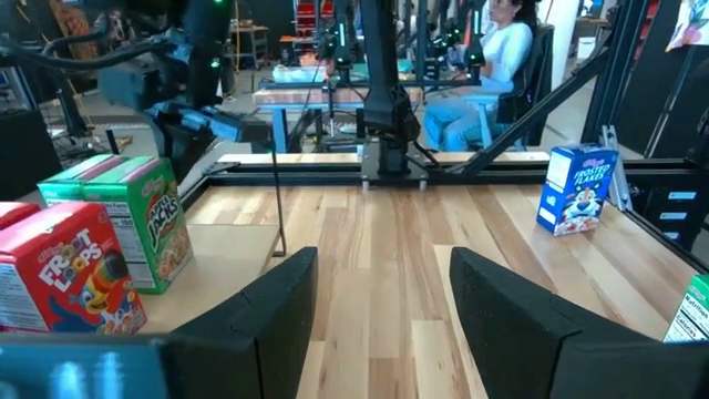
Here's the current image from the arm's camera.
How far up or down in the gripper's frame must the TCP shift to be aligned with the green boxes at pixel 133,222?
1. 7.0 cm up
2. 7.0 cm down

2.

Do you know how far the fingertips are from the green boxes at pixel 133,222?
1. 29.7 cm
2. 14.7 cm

1.

